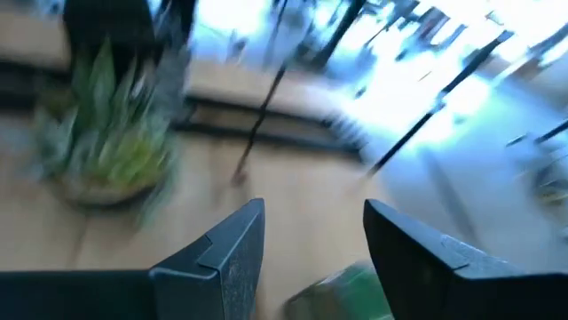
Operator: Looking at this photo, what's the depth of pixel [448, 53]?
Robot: Roughly 3345 mm.
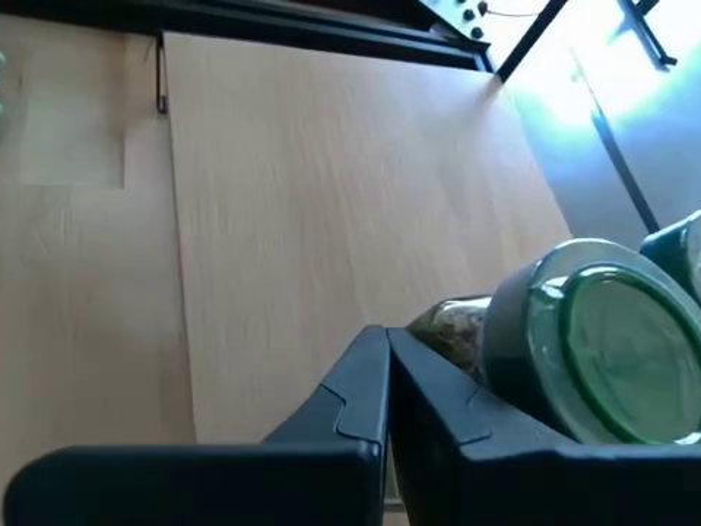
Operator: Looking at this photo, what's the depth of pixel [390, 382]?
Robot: Roughly 83 mm.
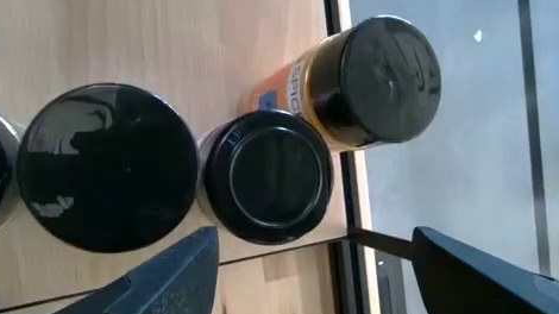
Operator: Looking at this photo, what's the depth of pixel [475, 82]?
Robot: Roughly 1482 mm.
